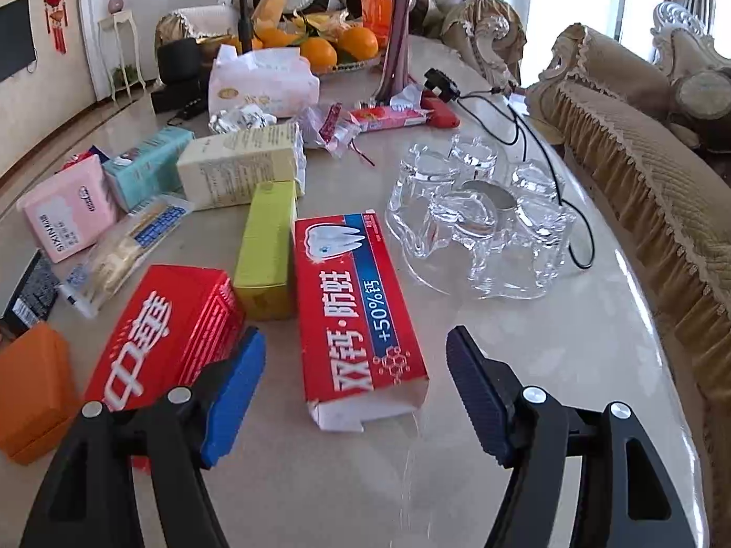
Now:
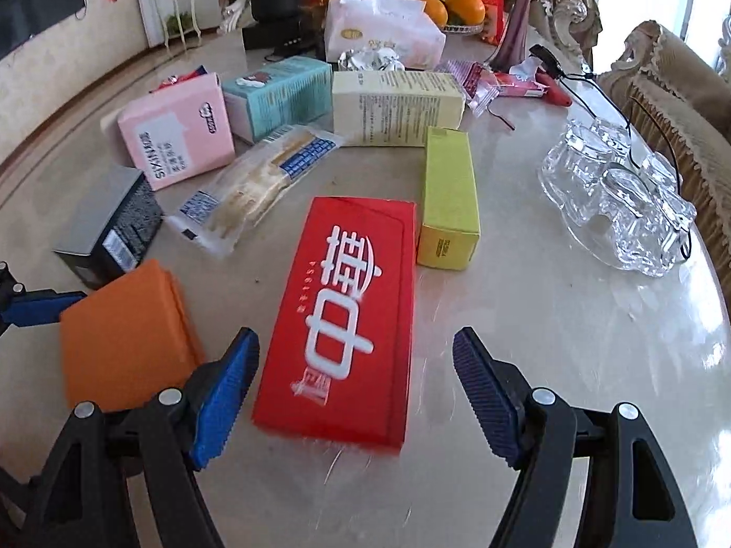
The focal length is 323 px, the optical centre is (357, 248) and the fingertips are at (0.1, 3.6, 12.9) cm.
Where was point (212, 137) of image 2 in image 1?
[93, 214]
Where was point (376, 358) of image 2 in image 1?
[143, 400]
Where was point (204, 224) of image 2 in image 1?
[80, 291]
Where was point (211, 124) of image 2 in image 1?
[90, 203]
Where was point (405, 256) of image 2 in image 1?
[192, 318]
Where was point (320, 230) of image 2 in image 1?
[143, 295]
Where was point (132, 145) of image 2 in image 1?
[36, 225]
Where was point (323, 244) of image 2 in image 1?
[140, 306]
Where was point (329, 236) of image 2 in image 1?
[146, 300]
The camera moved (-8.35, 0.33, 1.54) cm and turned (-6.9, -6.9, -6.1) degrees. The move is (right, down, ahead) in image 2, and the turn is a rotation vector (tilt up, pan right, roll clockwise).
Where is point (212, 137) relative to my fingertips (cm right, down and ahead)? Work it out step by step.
In image 1: (93, 214)
Lens distortion: too large to triangulate
Depth by eye ≈ 19.8 cm
Right of the camera ≈ -10.0 cm
Down from the camera ≈ -7.7 cm
From the fingertips = (right, down, depth) - fingertips = (-10.0, -7.7, 19.8) - (0.1, 3.6, 12.9) = (-10.1, -11.3, 6.9) cm
Between the fingers? no
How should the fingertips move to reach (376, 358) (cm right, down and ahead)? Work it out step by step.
In image 1: (143, 400)
Lens distortion: too large to triangulate
Depth by eye ≈ 9.6 cm
Right of the camera = (x - centre x) * depth / focal length = (376 - 357) * 9.6 / 323 = 0.6 cm
Down from the camera = (y - centre y) * depth / focal length = (358 - 248) * 9.6 / 323 = 3.3 cm
From the fingertips = (right, down, depth) - fingertips = (0.6, 3.3, 9.6) - (0.1, 3.6, 12.9) = (0.5, -0.3, -3.3) cm
Between the fingers? maybe
